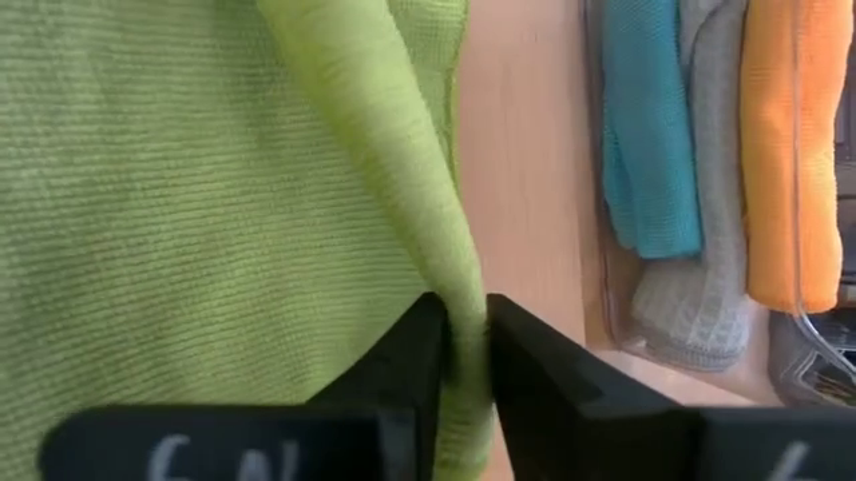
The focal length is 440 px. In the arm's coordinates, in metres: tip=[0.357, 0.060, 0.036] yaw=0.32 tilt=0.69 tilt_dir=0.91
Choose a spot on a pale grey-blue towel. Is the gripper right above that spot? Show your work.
Pale grey-blue towel: pixel (708, 267)
Where the gripper would land: (384, 296)
Gap right in the image ≈ 0.146 m
Gap up in the image ≈ 0.006 m
Image right, in the arm's axes = (cos(yaw), sin(yaw)) = (cos(0.32), sin(0.32)) = (0.949, 0.315)
Image up, in the arm's axes = (-sin(yaw), cos(yaw)) = (-0.315, 0.949)
Move = gap right · image right + gap up · image up = 0.146 · (0.949, 0.315) + 0.006 · (-0.315, 0.949) = (0.137, 0.052) m
Target = tip + move = (0.357, 0.060) + (0.137, 0.052) = (0.494, 0.112) m
Length of the move = √(0.137² + 0.052²) = 0.147 m
Lined up (within 0.02 m)? 0.147 ≥ 0.02, so no
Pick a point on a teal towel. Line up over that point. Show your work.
Teal towel: pixel (648, 134)
Where the gripper would land: (384, 296)
Gap right in the image ≈ 0.127 m
Gap up in the image ≈ 0.068 m
Image right, in the arm's axes = (cos(yaw), sin(yaw)) = (cos(0.32), sin(0.32)) = (0.949, 0.315)
Image up, in the arm's axes = (-sin(yaw), cos(yaw)) = (-0.315, 0.949)
Move = gap right · image right + gap up · image up = 0.127 · (0.949, 0.315) + 0.068 · (-0.315, 0.949) = (0.099, 0.105) m
Target = tip + move = (0.357, 0.060) + (0.099, 0.105) = (0.456, 0.165) m
Length of the move = √(0.099² + 0.105²) = 0.144 m
Lined up already (within 0.02 m)? 0.144 ≥ 0.02, so no
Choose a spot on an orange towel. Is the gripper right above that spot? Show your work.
Orange towel: pixel (791, 147)
Where the gripper would land: (384, 296)
Gap right in the image ≈ 0.144 m
Gap up in the image ≈ 0.056 m
Image right, in the arm's axes = (cos(yaw), sin(yaw)) = (cos(0.32), sin(0.32)) = (0.949, 0.315)
Image up, in the arm's axes = (-sin(yaw), cos(yaw)) = (-0.315, 0.949)
Move = gap right · image right + gap up · image up = 0.144 · (0.949, 0.315) + 0.056 · (-0.315, 0.949) = (0.119, 0.099) m
Target = tip + move = (0.357, 0.060) + (0.119, 0.099) = (0.476, 0.159) m
Length of the move = √(0.119² + 0.099²) = 0.155 m
Lined up (within 0.02 m)? 0.155 ≥ 0.02, so no
